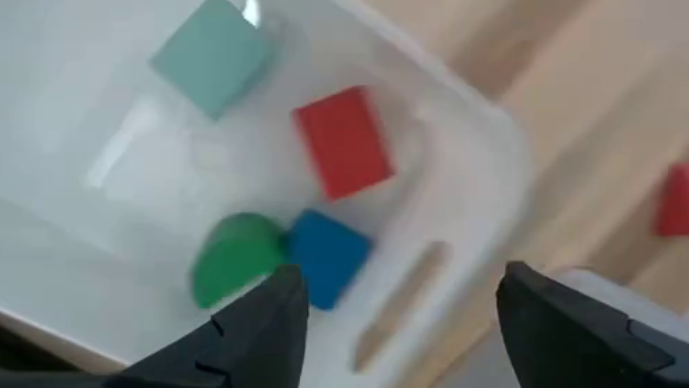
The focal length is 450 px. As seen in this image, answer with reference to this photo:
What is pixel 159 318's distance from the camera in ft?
0.606

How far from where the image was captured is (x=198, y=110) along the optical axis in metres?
0.188

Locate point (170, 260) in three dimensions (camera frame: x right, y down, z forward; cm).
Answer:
(-7.8, 3.0, 20.4)

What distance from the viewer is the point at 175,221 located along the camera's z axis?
19.9 cm

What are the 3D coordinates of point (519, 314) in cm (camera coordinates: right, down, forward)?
(3.6, 2.5, 9.0)

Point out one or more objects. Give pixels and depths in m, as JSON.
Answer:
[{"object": "blue cube", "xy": [325, 254], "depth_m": 0.188}, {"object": "teal cube", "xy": [212, 53], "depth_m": 0.183}, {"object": "red cube", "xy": [343, 140], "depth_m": 0.176}]

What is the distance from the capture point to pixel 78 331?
15.4cm

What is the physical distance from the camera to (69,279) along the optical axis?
0.586 ft

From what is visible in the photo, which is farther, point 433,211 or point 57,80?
point 433,211

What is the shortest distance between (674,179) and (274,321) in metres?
0.234

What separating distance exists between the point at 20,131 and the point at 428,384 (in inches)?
8.84

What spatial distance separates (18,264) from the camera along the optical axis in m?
0.168

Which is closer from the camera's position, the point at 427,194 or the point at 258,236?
the point at 258,236

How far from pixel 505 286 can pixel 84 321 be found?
0.470 ft

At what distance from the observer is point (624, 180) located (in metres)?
0.223

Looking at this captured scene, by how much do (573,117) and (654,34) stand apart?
0.169 feet

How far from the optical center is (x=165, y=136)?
0.189 meters

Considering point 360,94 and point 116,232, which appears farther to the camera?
point 116,232
